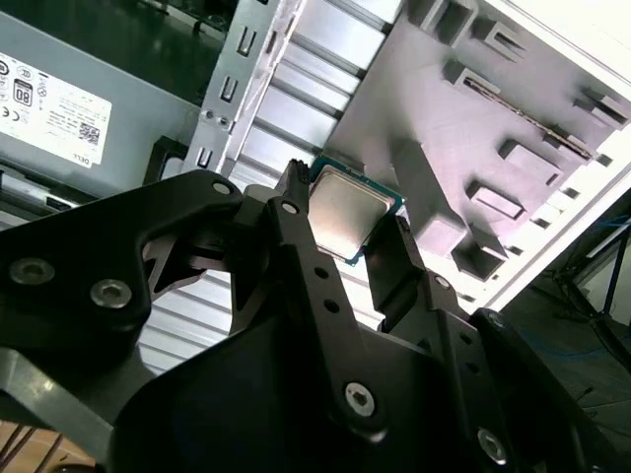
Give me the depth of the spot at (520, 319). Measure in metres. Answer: 1.60 metres
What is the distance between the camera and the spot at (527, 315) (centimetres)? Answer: 159 centimetres
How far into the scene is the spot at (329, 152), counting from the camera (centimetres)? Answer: 37 centimetres
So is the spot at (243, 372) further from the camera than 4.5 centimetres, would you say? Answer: Yes
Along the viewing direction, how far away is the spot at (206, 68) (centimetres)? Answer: 31 centimetres
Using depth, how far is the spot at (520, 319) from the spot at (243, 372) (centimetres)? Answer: 179 centimetres
